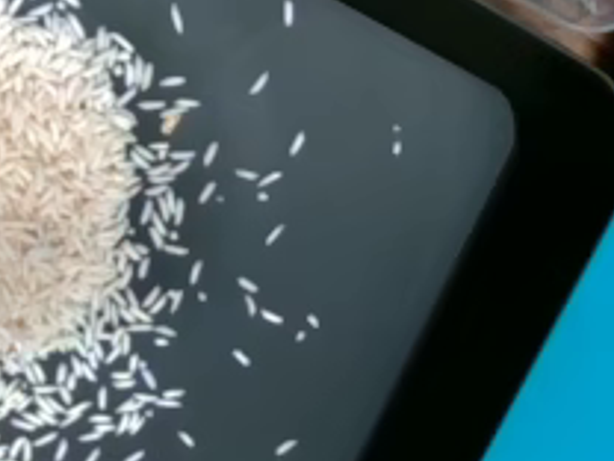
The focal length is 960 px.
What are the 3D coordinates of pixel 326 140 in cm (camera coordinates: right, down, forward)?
(0.5, -2.3, 25.6)

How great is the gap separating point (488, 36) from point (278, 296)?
0.087 meters

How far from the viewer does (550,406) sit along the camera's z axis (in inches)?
11.81

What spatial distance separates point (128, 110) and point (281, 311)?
0.069 meters

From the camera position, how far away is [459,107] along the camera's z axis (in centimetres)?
26.5

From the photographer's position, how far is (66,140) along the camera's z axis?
236mm

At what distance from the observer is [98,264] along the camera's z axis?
9.69 inches

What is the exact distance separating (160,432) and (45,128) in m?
0.089

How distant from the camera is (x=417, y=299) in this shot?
27.6 centimetres

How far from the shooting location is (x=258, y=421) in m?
0.271

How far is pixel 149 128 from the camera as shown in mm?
242

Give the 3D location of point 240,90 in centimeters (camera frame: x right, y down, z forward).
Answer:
(-1.7, -3.5, 24.6)

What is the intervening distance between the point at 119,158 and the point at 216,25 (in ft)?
0.133

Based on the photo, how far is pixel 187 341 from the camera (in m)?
0.259

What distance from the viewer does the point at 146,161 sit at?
0.243 meters

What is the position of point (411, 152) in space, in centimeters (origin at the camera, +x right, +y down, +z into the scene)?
(2.8, -2.1, 26.4)
